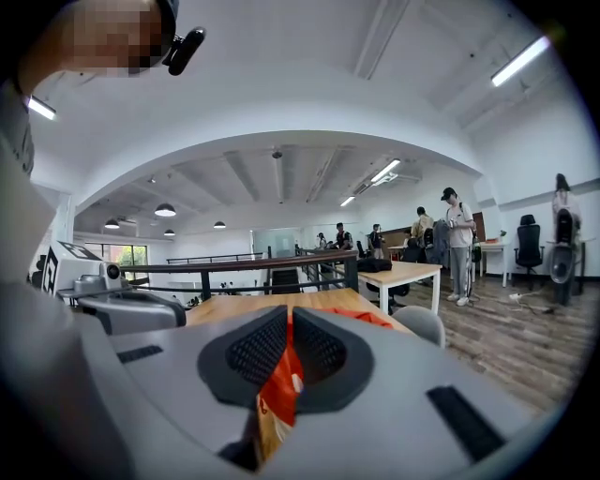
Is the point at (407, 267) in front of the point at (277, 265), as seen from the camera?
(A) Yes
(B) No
B
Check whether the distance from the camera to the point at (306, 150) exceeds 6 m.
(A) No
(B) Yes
A
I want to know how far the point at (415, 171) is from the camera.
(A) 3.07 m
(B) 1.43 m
A
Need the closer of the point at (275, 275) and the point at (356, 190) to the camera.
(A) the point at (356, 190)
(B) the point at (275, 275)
A
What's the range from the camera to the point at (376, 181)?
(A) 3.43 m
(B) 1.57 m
A
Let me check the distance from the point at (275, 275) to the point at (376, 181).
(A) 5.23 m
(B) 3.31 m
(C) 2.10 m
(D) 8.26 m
A
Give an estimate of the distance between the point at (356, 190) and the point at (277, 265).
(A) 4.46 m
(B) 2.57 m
A
